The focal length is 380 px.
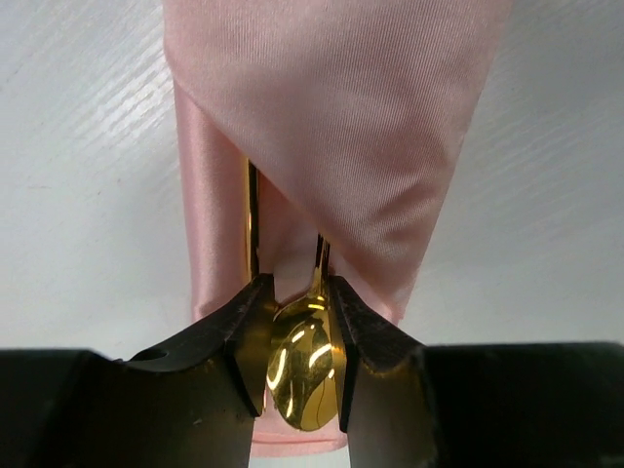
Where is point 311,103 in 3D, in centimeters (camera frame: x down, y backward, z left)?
(-3.8, -10.7, 0.1)

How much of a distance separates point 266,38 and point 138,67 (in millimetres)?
44

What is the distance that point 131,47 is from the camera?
0.112 metres

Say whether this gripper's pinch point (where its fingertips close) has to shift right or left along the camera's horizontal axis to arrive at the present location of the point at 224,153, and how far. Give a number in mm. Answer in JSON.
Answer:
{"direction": "left", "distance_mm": 22}

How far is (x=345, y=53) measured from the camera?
3.90 inches

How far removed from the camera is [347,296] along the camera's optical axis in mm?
114

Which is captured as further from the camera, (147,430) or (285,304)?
(285,304)

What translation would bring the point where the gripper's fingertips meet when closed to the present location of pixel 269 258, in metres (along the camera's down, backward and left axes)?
(-0.009, -0.002, 0.012)

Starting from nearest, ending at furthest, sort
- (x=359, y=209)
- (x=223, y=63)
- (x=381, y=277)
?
(x=223, y=63), (x=359, y=209), (x=381, y=277)

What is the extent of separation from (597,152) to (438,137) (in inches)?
2.40

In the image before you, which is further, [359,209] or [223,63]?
[359,209]

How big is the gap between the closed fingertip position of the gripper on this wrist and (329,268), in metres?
0.013

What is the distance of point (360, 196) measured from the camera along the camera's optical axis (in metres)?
0.123

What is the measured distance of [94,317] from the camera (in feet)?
0.595

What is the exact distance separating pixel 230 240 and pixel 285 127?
4.7 centimetres

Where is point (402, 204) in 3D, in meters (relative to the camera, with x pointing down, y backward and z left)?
(-0.012, -0.126, -0.029)

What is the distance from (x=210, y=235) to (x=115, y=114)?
0.164 feet

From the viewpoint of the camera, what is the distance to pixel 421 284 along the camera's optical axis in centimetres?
16.5

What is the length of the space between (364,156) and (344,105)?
1.6cm

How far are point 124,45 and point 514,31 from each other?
0.374 feet

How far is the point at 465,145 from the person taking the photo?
12.8cm

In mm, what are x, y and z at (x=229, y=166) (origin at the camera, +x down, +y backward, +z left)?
(-24, -122, 27)

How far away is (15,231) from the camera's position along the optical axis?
152 mm

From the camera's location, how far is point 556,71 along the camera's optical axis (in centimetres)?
11.4

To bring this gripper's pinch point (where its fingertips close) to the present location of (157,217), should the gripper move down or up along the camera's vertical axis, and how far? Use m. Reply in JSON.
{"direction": "up", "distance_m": 0.025}

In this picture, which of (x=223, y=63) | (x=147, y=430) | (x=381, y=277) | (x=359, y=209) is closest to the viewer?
(x=147, y=430)

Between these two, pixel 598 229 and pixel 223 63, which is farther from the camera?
pixel 598 229
